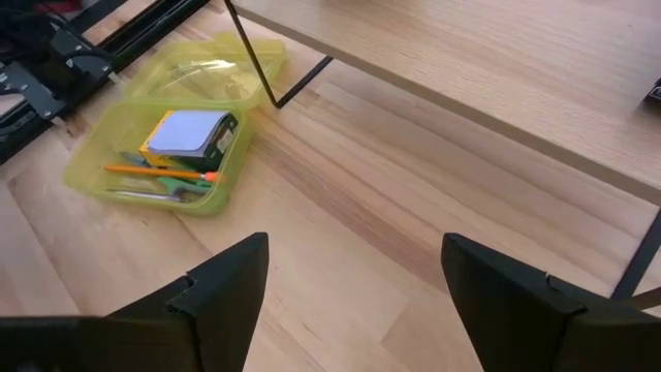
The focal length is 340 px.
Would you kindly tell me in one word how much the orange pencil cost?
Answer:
Unknown
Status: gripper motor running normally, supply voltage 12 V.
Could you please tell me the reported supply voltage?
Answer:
12 V
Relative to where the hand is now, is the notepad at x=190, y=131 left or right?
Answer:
Left.
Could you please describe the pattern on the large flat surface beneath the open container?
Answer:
Light brown wood grain
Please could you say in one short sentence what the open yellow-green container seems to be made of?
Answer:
It seems to be made of translucent plastic.
